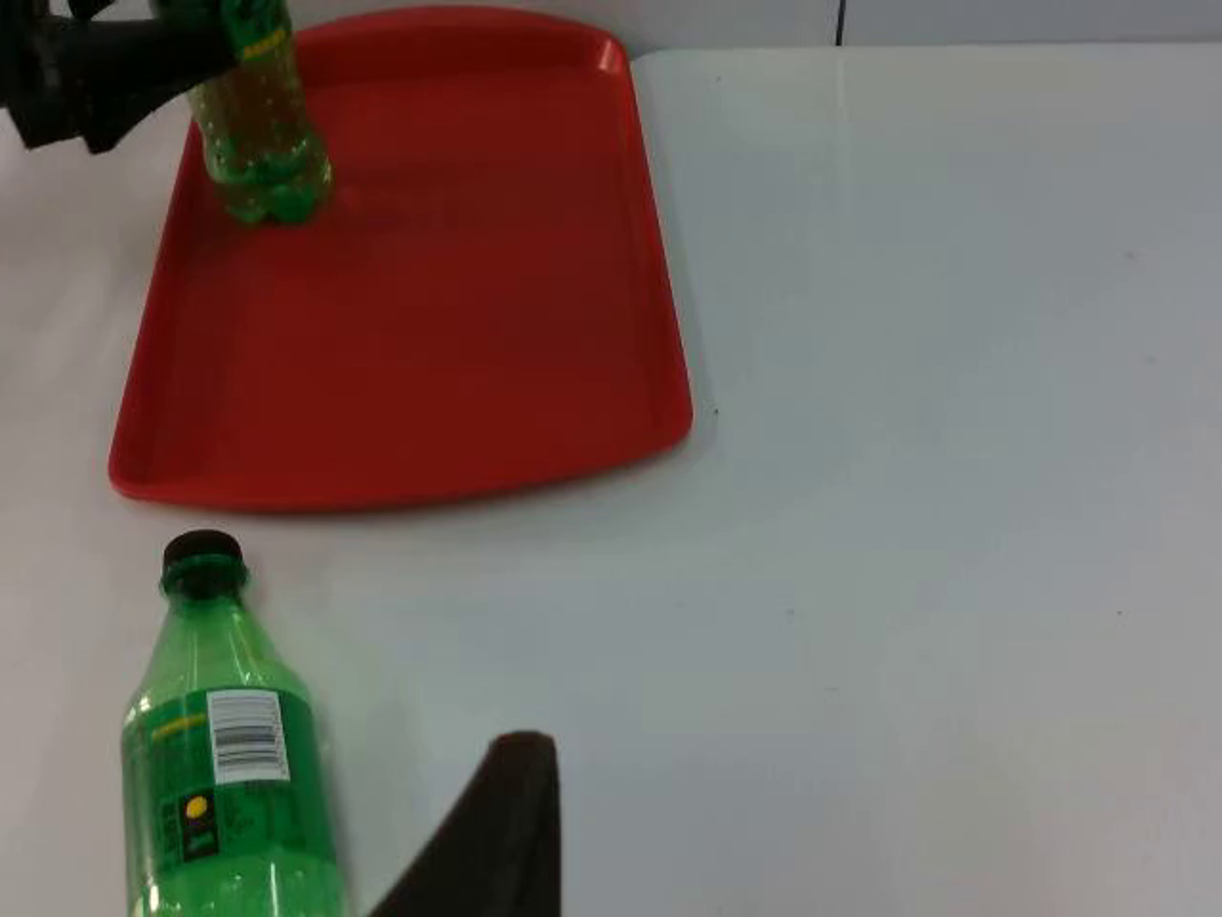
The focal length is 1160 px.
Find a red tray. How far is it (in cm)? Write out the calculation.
Position in the image: (464, 333)
Endpoints: (149, 294), (655, 222)
Span in pixels = √((655 − 149)² + (294 − 222)²) = 511 px
True span ≈ 25.9 cm
Distance = focal length × true span ÷ span in pixels = 1160 × 25.9 ÷ 511 = 58.8 cm
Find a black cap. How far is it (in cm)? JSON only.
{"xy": [201, 543], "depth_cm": 44.4}
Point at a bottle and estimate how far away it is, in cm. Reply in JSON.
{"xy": [222, 772], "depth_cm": 37.2}
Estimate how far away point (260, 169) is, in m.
0.614
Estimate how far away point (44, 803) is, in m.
0.424
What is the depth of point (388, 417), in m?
0.538
